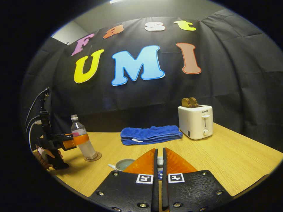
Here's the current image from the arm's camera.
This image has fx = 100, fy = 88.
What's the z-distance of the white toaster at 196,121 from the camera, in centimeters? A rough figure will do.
~34 cm
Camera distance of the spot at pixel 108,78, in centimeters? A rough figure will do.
~66 cm
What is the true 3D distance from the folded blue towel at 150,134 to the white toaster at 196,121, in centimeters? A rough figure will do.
~25 cm
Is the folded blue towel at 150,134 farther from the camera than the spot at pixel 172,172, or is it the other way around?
the folded blue towel at 150,134
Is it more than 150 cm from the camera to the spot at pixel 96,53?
no
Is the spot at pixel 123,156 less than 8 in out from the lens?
no
